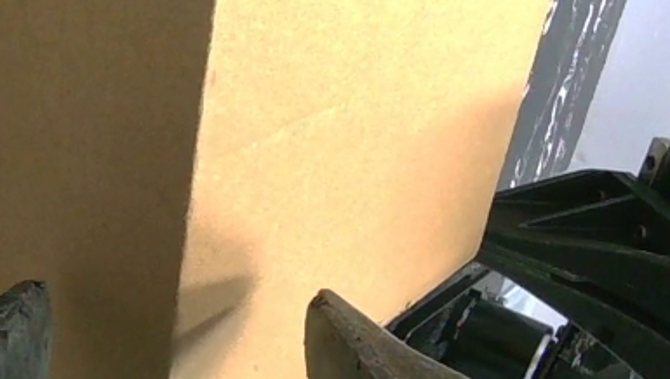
Of the point at 315,150 and the point at 147,37, the one with the larger depth is the point at 315,150.
The point at 472,239 is at a depth of 29.2 cm.
Measured in 3D, the distance from the point at 162,32 to the point at 328,59 is 4.1 cm.
Between the point at 328,59 and the point at 124,53, the one that comes first in depth is the point at 124,53.
From the viewpoint of this photo, the point at 32,298 is 12.7 cm away.
A straight line from the point at 124,53 to the point at 472,239 would be 19.1 cm long.
Looking through the camera, the point at 162,32 is about 12.3 cm away.
